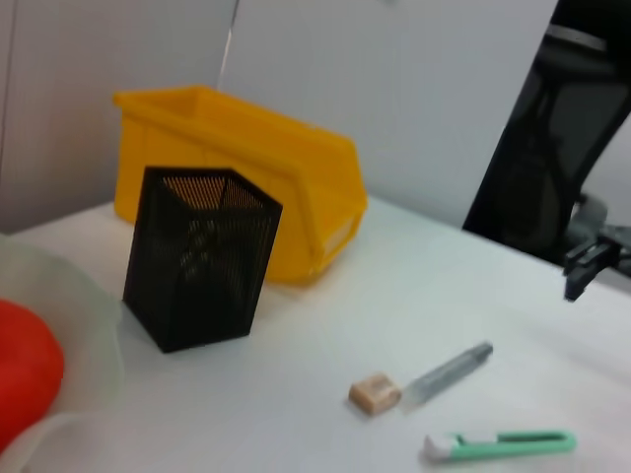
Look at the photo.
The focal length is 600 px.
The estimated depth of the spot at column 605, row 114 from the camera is 155.9 centimetres.
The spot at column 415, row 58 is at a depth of 79.0 centimetres.
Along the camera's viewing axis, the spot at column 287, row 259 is 51.0 centimetres out.
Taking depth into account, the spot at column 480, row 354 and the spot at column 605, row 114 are 130.4 centimetres apart.
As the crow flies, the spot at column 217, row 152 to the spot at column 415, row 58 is 39.7 centimetres.
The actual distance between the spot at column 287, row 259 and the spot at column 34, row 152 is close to 25.2 centimetres.
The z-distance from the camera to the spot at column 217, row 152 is 50.0 centimetres.
